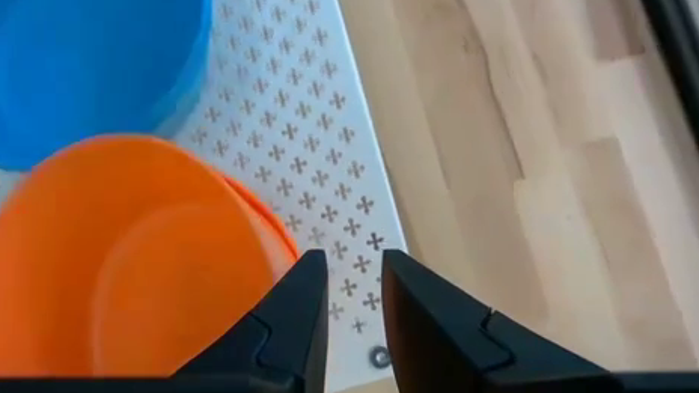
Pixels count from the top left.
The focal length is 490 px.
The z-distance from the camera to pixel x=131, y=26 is 8 in.
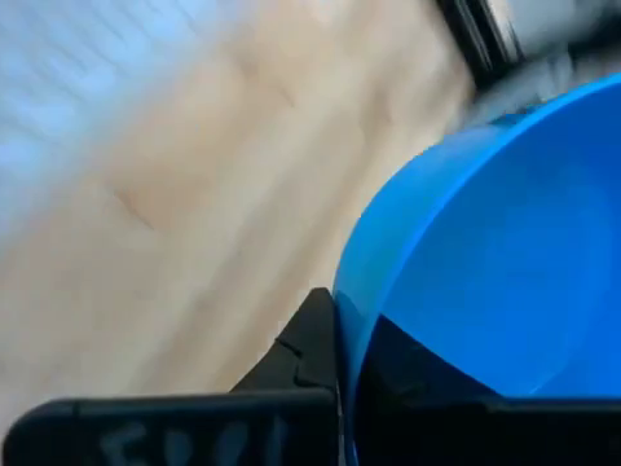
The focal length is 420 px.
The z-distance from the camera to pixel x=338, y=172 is 14 in.
